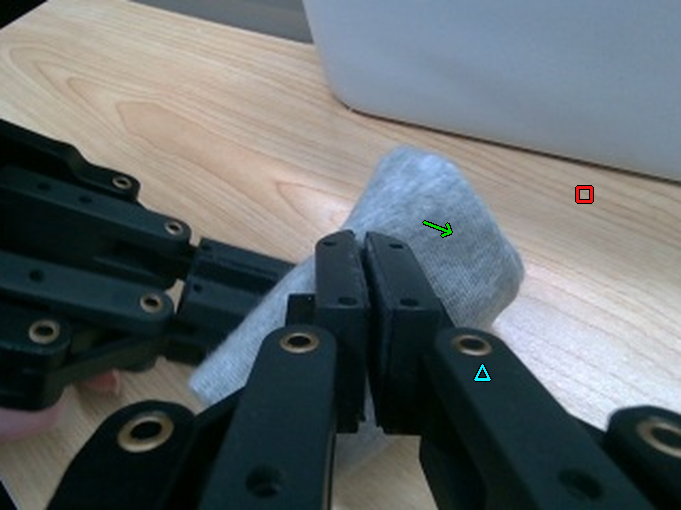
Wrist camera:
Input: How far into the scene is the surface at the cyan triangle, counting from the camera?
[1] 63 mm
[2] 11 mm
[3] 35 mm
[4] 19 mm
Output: [1] 63 mm
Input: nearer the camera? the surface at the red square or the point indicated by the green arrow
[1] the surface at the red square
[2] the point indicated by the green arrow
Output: [2] the point indicated by the green arrow
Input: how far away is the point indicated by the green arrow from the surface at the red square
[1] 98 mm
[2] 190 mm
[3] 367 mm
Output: [1] 98 mm
